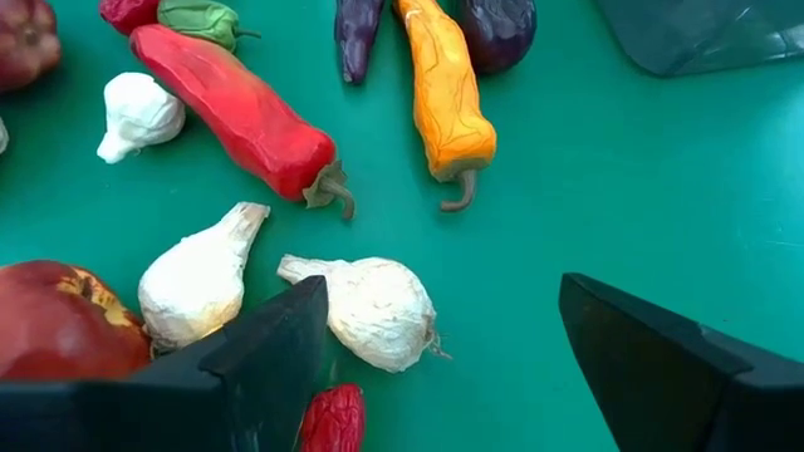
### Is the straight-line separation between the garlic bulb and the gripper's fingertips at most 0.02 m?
no

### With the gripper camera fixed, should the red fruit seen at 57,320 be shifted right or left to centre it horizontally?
right

